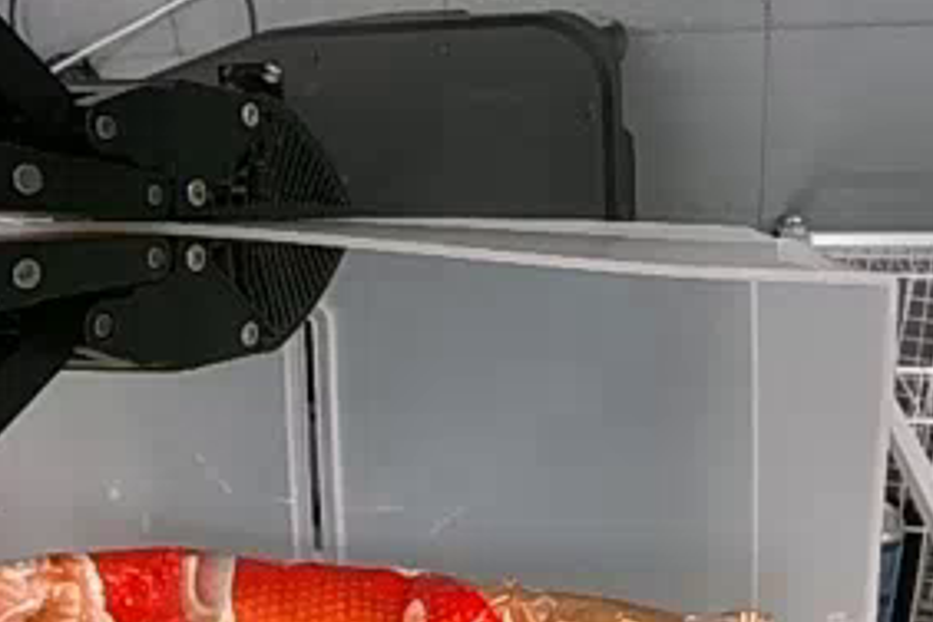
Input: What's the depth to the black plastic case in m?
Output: 0.652 metres
